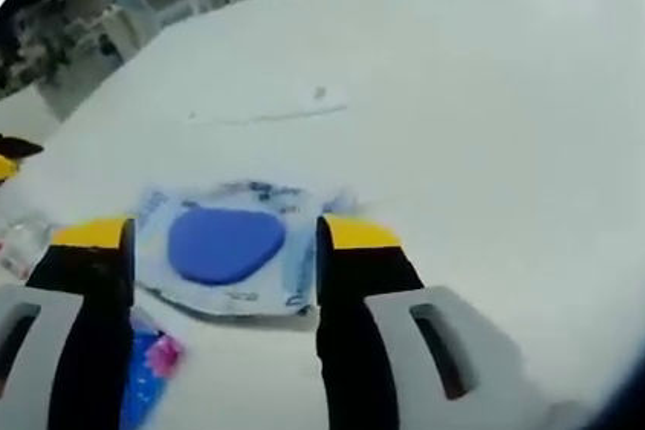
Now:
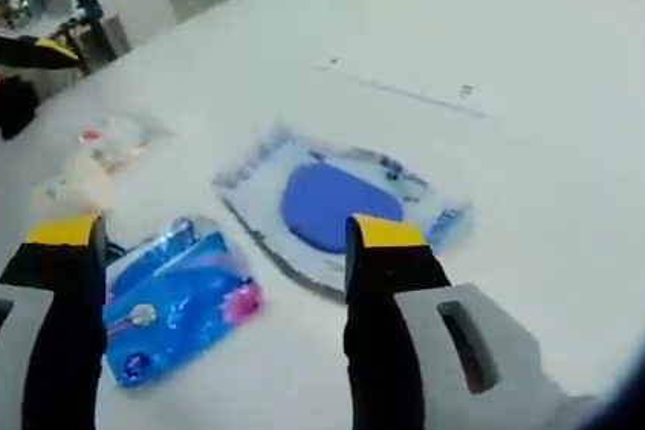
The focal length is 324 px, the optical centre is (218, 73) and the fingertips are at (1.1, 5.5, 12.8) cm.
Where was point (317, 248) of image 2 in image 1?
[213, 285]
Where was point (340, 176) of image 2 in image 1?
[215, 214]
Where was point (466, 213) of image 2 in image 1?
[347, 200]
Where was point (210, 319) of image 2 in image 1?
[141, 377]
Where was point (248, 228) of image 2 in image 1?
[146, 288]
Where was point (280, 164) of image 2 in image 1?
[158, 223]
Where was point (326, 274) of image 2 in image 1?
[229, 306]
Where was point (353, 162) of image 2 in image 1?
[225, 198]
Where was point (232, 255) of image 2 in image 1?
[137, 316]
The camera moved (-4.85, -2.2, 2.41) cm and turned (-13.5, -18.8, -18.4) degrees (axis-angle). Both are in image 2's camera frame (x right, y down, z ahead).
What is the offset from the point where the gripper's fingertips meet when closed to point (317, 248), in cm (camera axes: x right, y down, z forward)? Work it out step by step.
In image 1: (213, 285)
Lens distortion: too large to triangulate
Estimated depth: about 20.8 cm
Right of the camera: about 7.3 cm
Down from the camera: about 13.1 cm
From the fingertips = (right, down, depth) - fingertips = (7.3, 13.1, 20.8) - (1.1, 5.5, 12.8) = (6.2, 7.6, 8.0) cm
Between the fingers? no
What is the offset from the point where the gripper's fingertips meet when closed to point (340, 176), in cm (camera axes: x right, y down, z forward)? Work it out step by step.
In image 1: (215, 214)
Lens distortion: too large to triangulate
Estimated depth: about 26.0 cm
Right of the camera: about 10.6 cm
Down from the camera: about 9.1 cm
From the fingertips = (right, down, depth) - fingertips = (10.6, 9.1, 26.0) - (1.1, 5.5, 12.8) = (9.5, 3.6, 13.2) cm
Between the fingers? no
